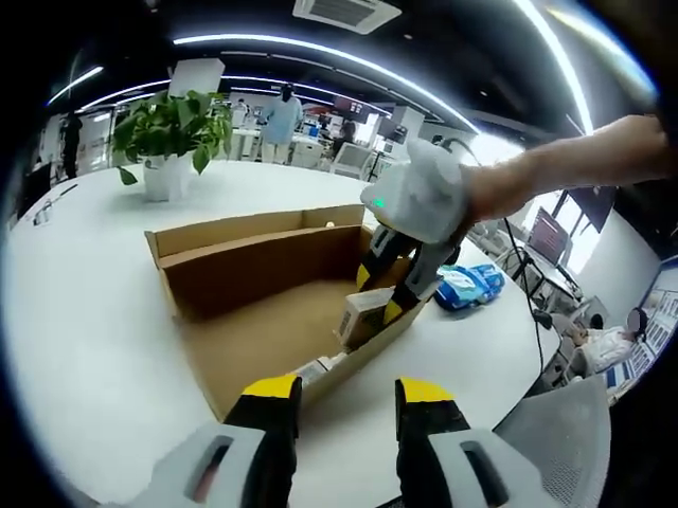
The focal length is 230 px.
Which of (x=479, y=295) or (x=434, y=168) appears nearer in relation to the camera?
(x=434, y=168)

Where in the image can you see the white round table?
(85, 316)

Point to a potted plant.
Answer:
[170, 133]

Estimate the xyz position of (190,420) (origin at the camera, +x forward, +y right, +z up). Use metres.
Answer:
(0.130, -0.143, -0.130)

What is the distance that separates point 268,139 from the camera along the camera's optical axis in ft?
7.156

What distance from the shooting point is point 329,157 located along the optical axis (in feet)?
8.325

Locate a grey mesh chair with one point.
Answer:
(566,433)

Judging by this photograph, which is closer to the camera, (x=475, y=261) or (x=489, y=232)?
(x=475, y=261)

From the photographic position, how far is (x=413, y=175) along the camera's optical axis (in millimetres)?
142

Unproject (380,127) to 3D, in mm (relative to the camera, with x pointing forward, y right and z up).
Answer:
(2918, 498, 2324)

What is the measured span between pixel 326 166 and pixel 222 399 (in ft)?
9.236

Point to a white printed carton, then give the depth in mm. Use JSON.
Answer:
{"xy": [364, 307], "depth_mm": 234}

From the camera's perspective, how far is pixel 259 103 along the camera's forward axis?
4.047 meters

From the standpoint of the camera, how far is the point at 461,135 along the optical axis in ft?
13.697

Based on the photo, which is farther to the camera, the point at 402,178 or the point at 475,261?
the point at 475,261

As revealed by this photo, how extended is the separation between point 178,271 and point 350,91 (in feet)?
21.514

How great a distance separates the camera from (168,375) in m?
0.153

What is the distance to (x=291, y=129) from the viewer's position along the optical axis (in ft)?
7.196

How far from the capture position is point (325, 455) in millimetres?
152

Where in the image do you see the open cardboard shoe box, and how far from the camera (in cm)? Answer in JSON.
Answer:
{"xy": [244, 270], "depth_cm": 23.0}

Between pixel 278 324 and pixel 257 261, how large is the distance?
3.08 inches

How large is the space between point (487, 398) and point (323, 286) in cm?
30.8
